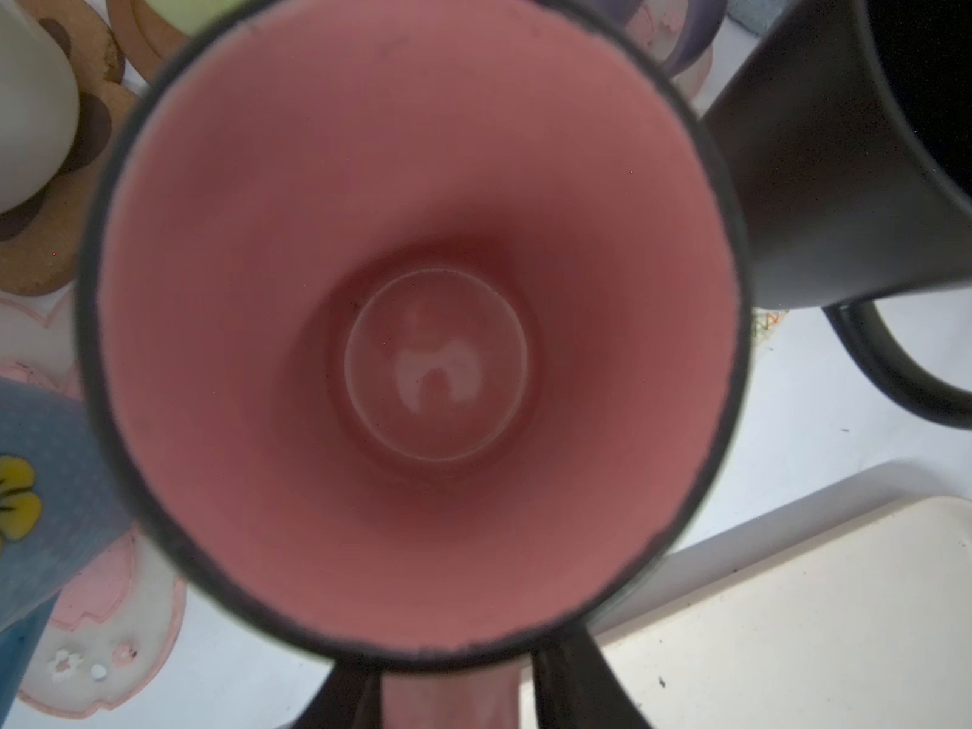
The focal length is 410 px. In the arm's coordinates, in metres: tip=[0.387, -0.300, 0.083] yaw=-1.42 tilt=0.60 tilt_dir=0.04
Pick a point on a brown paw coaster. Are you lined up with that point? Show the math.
Brown paw coaster: pixel (20, 262)
Spot straight below the gripper: (454, 514)
Error right in the image: about -0.167 m
Error up in the image: about 0.093 m
Image right, in the arm's axes = (cos(yaw), sin(yaw)) = (cos(-1.42), sin(-1.42)) = (0.150, -0.989)
Image up, in the arm's axes = (-sin(yaw), cos(yaw)) = (0.989, 0.150)
Move = error right * image right + error up * image up = -0.167 * (0.150, -0.989) + 0.093 * (0.989, 0.150) = (0.067, 0.179) m
Target = tip + move = (0.387, -0.300) + (0.067, 0.179) = (0.454, -0.121) m
Length of the move = sqrt(0.067^2 + 0.179^2) = 0.191 m
Lined up (within 0.02 m)? 0.191 >= 0.02, so no
